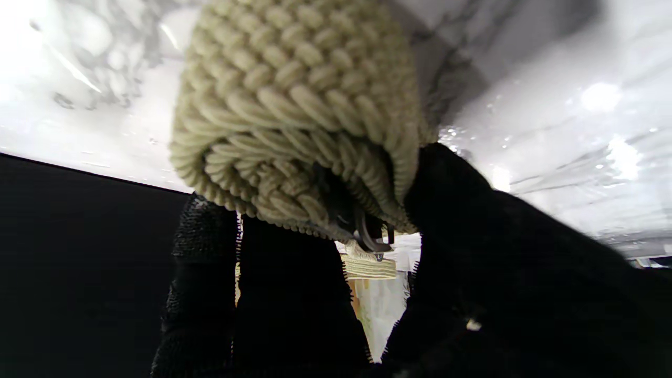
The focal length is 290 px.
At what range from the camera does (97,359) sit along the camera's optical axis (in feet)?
0.404

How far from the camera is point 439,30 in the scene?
0.066 metres

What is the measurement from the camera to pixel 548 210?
222 millimetres

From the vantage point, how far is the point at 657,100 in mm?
92

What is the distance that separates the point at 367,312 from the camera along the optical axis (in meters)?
1.174

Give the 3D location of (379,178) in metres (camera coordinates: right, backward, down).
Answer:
(0.013, -0.071, -0.004)

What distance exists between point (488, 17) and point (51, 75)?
112 millimetres

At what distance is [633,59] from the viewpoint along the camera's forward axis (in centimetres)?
7.5

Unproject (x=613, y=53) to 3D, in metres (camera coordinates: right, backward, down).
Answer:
(0.074, -0.073, -0.036)

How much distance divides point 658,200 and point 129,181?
13.68 inches

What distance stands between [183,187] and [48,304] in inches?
2.93

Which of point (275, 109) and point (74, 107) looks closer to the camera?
point (275, 109)

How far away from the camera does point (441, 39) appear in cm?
6.9

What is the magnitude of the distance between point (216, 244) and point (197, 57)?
66 millimetres

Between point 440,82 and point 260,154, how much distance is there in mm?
56

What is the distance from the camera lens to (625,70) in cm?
7.9

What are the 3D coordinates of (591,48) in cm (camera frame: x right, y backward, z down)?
(6.6, -7.1, -3.7)

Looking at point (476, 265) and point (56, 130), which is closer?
point (476, 265)

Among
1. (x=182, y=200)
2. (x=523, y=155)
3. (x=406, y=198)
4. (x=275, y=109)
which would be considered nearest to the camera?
(x=275, y=109)

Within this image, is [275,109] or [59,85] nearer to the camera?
[275,109]

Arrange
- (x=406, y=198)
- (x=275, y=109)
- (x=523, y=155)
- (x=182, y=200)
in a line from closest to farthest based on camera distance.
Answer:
(x=275, y=109) → (x=406, y=198) → (x=523, y=155) → (x=182, y=200)

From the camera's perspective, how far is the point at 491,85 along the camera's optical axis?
0.278ft
